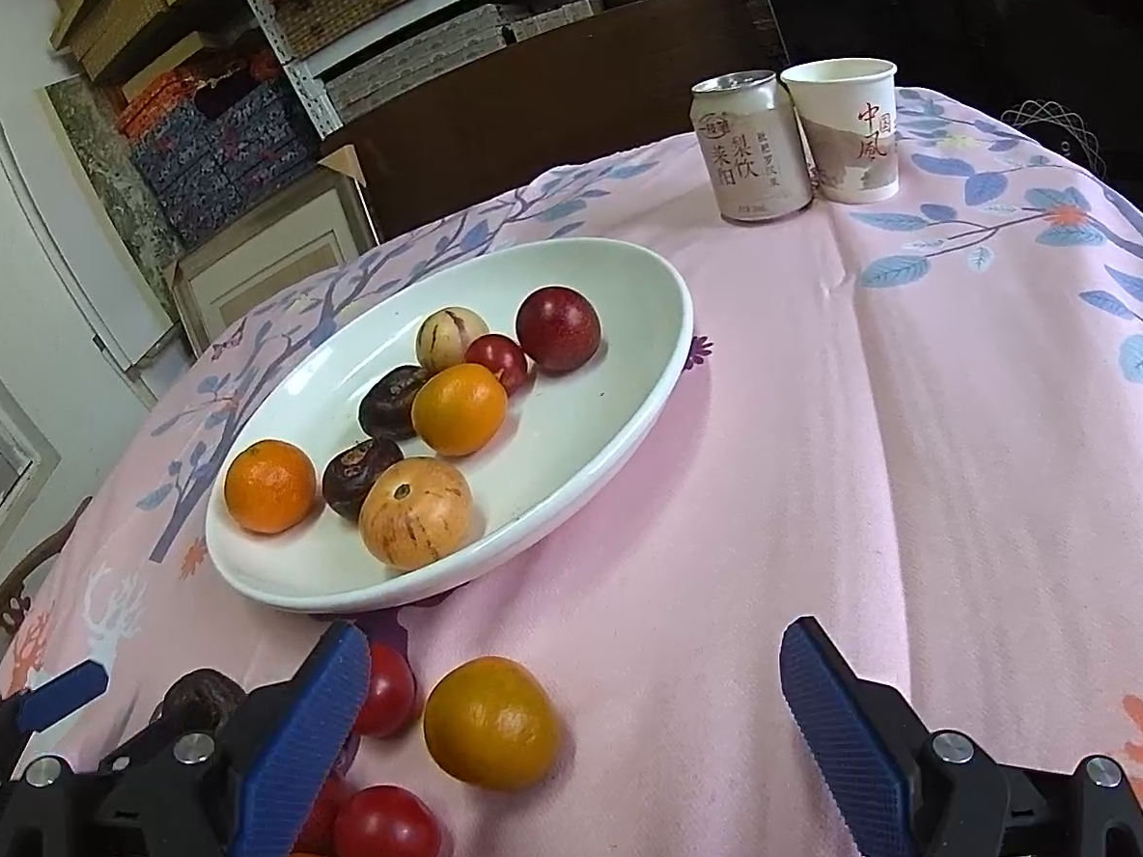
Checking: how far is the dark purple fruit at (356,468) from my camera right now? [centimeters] 24.3 cm
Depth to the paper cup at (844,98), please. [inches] 10.2 in
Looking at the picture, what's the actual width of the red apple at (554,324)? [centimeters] 4.0 cm
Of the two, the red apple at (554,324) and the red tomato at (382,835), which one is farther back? the red apple
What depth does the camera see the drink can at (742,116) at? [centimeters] 28.9 cm
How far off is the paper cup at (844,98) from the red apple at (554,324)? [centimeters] 21.2 cm
